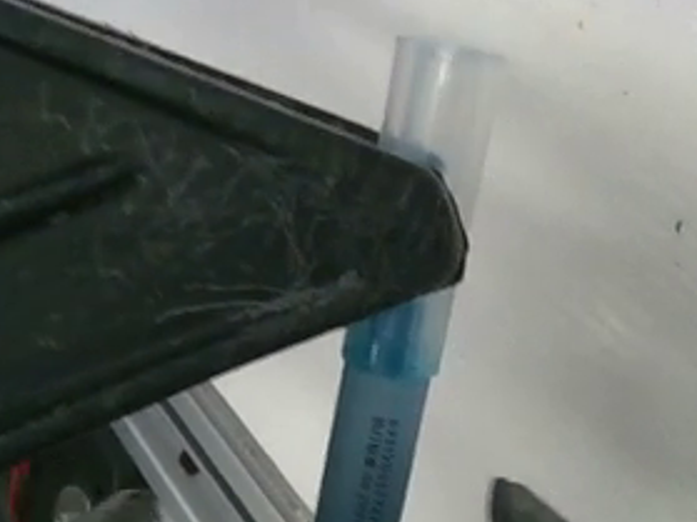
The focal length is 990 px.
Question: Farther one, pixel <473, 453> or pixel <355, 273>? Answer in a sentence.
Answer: The more distant is pixel <473, 453>.

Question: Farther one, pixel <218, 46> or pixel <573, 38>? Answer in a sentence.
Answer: The more distant is pixel <218, 46>.

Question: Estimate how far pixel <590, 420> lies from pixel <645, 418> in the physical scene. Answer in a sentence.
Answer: That's roughly 15 mm.

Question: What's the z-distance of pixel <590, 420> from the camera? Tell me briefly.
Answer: About 234 mm from the camera.

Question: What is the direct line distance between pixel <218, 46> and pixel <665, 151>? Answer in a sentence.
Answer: It comes to 189 mm.

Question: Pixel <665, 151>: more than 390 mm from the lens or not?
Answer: No

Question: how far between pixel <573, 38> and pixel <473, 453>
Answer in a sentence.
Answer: They're about 108 mm apart.

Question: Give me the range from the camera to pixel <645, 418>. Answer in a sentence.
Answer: The depth is 223 mm.

